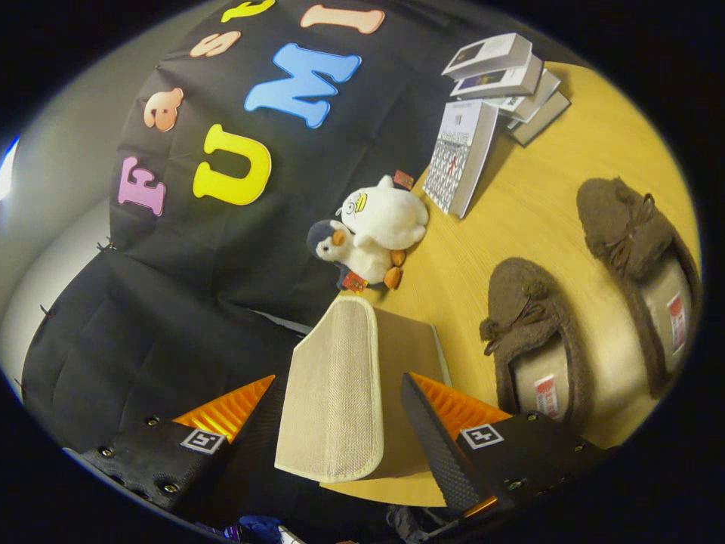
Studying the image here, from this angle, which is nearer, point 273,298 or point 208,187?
point 208,187

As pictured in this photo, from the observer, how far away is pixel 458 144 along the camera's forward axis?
1.186ft

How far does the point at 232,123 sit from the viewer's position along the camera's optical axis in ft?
1.97

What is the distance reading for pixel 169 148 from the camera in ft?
2.01

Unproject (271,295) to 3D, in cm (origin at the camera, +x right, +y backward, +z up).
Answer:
(-40.1, -104.0, -11.9)

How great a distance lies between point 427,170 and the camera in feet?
2.01

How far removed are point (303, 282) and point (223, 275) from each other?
1.189 feet

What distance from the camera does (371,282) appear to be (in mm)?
547

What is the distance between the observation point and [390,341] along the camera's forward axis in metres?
0.28

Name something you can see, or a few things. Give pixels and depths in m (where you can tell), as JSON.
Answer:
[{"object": "storage box", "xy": [405, 355], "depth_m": 0.282}, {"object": "wooden table", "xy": [575, 151]}]

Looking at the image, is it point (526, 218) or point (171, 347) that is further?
point (171, 347)

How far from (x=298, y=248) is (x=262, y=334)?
46.9cm

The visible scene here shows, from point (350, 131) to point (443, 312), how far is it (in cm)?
65.1

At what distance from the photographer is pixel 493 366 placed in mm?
256

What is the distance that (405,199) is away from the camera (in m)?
0.49

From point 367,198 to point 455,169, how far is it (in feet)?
0.66

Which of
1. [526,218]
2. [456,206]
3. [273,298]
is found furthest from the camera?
[273,298]

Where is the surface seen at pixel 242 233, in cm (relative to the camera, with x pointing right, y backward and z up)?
(-45.3, -85.9, 17.6)
